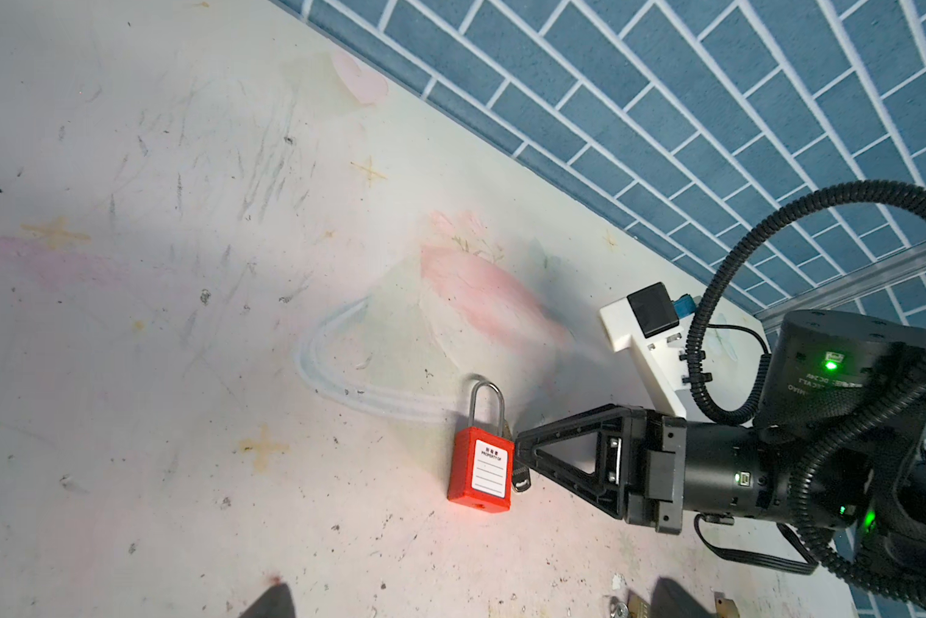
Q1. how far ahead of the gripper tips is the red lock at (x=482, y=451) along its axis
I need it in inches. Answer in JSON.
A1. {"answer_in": 6.3}

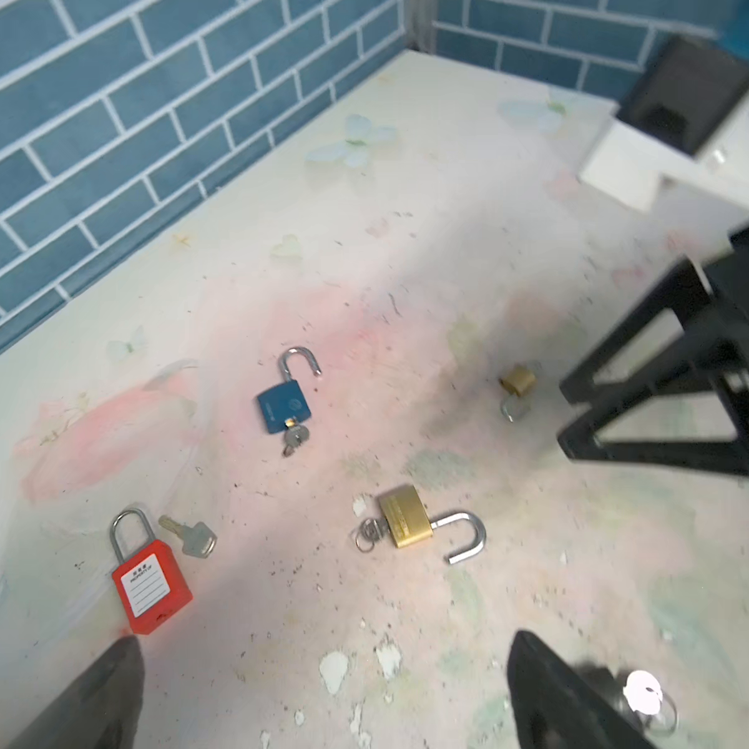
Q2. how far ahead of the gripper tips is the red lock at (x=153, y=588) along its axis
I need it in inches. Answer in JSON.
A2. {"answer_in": 5.8}

